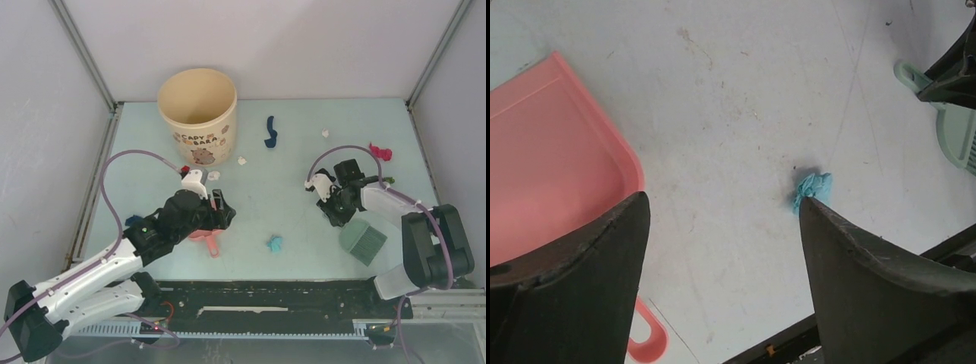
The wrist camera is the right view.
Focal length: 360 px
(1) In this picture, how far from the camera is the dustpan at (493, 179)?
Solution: ~24cm.
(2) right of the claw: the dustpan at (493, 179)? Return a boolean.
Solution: False
